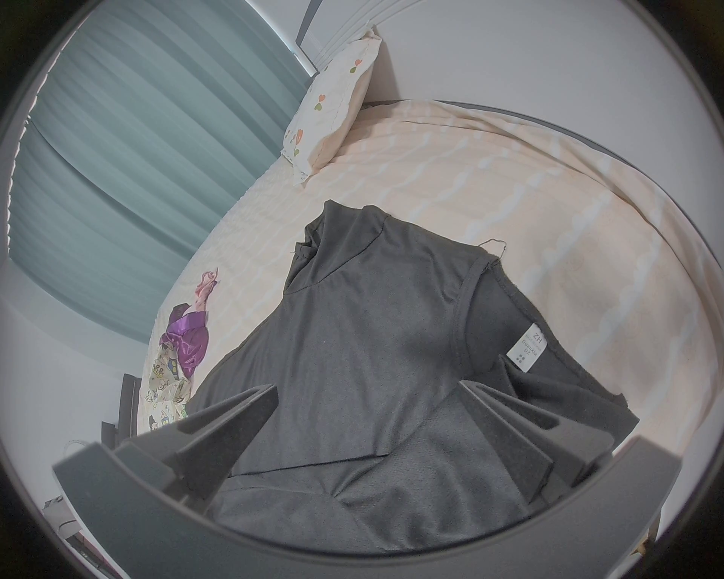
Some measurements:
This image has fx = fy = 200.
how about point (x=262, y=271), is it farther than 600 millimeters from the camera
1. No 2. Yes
1
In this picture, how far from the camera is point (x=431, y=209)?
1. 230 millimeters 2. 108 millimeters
1
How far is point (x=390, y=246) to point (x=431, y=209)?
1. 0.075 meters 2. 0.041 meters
1
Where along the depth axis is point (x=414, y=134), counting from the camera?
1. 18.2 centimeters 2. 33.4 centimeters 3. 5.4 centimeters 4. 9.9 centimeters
2
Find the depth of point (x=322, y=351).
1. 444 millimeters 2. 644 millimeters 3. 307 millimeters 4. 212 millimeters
4
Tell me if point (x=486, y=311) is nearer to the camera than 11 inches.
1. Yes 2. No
1
